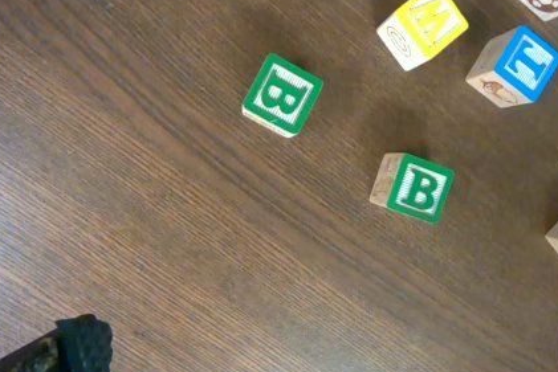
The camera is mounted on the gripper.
Estimate the distance from the camera to the block at 426,24. [cm] Roughly is fine.
22
Length of the block at 426,24? [cm] Roughly is fine.
4
Measure the width of the block at 426,24 from the image. [cm] Roughly is fine.
3
